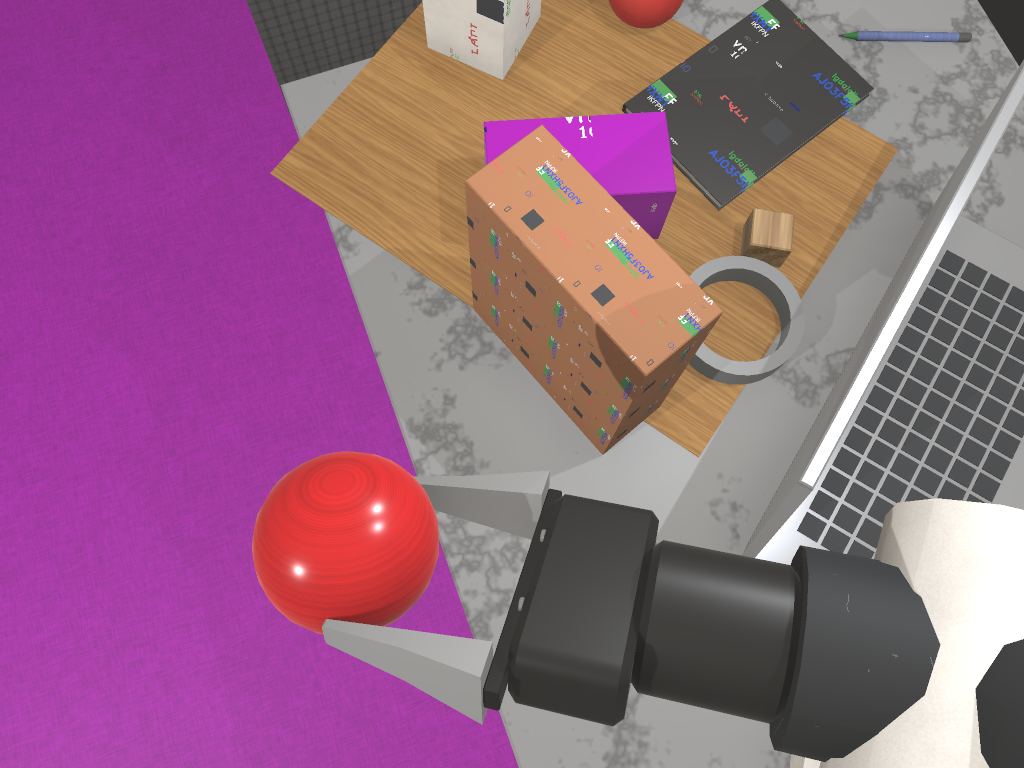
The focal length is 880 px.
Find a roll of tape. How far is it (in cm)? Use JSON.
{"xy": [780, 300], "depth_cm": 68.0}
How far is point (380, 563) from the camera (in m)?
0.320
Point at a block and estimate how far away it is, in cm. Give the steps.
Position in the image: (768, 236)
Edge pixels: (764, 261), (771, 211)
Apparent size = sqrt((771 - 764)^2 + (261 - 211)^2) = 50 px
Physical size ≈ 3.8 cm
Distance = focal length * physical size / apparent size = 880 * 3.8 / 50 = 66.9 cm
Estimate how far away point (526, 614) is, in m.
0.311
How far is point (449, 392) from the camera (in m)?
0.670
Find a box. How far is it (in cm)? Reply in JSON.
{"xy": [579, 289], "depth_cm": 48.1}
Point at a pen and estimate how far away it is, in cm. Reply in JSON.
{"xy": [909, 36], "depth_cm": 76.3}
